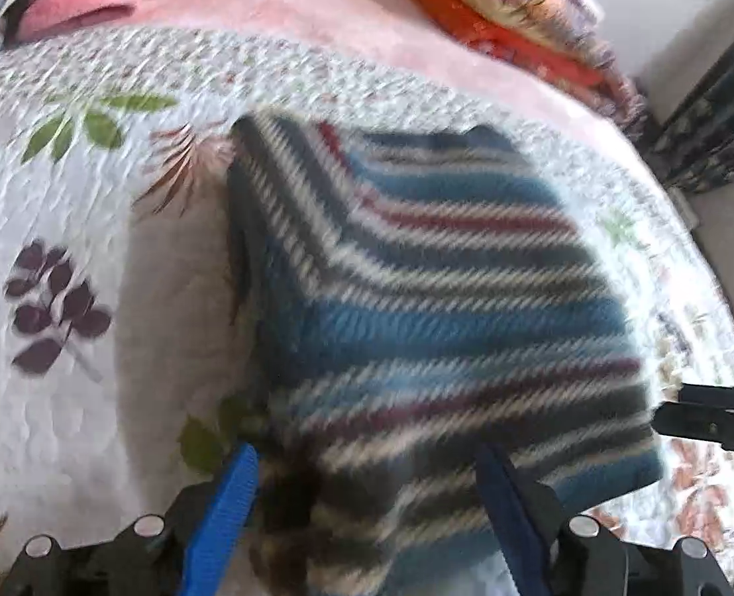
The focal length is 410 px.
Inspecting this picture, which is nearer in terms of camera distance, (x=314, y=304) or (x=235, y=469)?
(x=235, y=469)

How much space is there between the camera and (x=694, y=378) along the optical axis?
0.341 meters

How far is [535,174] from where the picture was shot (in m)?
0.236

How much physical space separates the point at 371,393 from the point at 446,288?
7.0 centimetres

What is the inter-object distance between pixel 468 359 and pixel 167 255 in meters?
0.160

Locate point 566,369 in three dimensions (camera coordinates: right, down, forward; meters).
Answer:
(0.094, 0.032, 0.172)

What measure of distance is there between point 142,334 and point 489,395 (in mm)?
161

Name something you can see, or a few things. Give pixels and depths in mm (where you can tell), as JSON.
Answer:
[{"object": "quilt", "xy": [0, 230]}, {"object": "pink sheet", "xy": [297, 12], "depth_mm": 470}, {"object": "sweater", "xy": [430, 336], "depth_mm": 160}]

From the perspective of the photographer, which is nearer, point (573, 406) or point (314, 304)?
point (314, 304)

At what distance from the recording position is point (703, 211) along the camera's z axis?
67.61 inches

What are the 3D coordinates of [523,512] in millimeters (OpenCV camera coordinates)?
(35, 47, 76)

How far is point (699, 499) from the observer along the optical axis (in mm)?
248

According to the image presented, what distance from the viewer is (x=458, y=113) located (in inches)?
16.62

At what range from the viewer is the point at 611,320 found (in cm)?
19.0

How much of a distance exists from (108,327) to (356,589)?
0.159 metres

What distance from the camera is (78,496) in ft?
0.406

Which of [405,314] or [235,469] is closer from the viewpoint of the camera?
[235,469]

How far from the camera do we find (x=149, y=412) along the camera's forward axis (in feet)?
0.509
